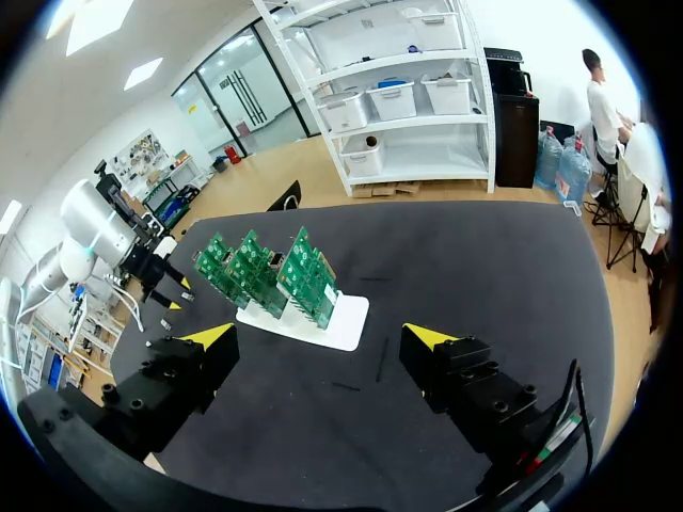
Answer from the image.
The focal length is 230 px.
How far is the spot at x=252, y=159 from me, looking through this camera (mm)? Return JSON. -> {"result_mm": 3605}
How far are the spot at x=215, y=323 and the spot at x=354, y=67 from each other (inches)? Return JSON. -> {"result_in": 54.1}
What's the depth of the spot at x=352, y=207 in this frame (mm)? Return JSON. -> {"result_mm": 463}
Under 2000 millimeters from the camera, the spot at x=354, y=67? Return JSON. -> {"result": true}
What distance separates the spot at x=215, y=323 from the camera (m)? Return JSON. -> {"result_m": 0.386}
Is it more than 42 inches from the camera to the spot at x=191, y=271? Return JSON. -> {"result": false}
